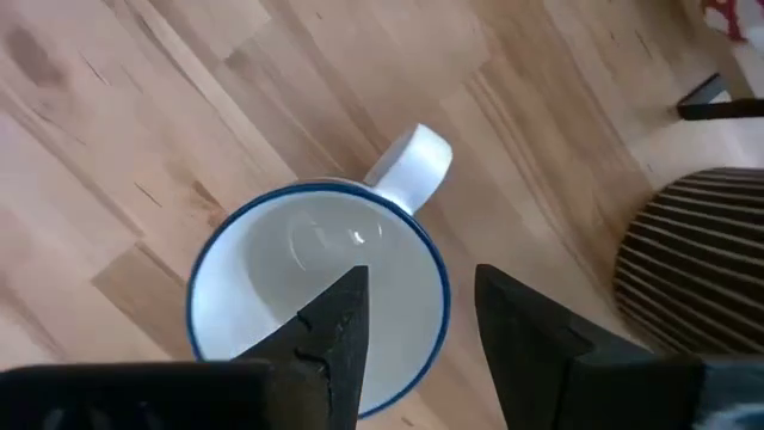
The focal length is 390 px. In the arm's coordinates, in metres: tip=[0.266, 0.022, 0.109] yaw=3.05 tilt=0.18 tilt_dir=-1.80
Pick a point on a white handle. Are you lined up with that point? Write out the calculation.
White handle: at (404, 178)
Where the gripper would land: (402, 211)
Gap right in the picture ≈ -0.006 m
Gap up in the picture ≈ 0.028 m
Picture right, in the arm's axes = (cos(yaw), sin(yaw)) = (cos(3.05), sin(3.05)) = (-0.996, 0.091)
Picture up, in the arm's axes = (-sin(yaw), cos(yaw)) = (-0.091, -0.996)
Move = gap right × picture right + gap up × picture up = -0.006 × (-0.996, 0.091) + 0.028 × (-0.091, -0.996) = (0.003, -0.028) m
New position = tip + move = (0.266, 0.022) + (0.003, -0.028) = (0.269, -0.006) m
Distance to move = √(0.003² + (-0.028)²) = 0.028 m
Lined up (within 0.02 m)? 0.028 ≥ 0.02, so no
